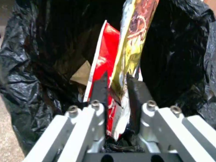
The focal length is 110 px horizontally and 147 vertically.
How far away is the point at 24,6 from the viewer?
17.6cm

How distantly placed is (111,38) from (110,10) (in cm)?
10.7

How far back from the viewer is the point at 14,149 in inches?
12.05

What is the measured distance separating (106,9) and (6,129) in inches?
15.06

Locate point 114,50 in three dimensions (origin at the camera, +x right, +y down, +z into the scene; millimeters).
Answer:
(12, -40, 195)

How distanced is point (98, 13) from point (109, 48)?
0.111 meters

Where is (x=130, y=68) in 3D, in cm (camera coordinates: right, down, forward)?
(2.7, -1.2, 13.5)

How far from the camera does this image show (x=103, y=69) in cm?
19.2

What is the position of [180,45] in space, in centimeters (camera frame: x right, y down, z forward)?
(15.4, -5.6, 23.4)

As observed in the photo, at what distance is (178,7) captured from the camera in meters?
0.210

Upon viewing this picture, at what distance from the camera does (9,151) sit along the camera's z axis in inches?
11.81

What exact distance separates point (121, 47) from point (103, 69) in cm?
8.0

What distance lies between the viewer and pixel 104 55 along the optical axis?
193mm

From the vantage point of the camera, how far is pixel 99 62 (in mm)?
191

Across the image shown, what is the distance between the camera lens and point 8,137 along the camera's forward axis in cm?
31.8

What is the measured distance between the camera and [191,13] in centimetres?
20.1
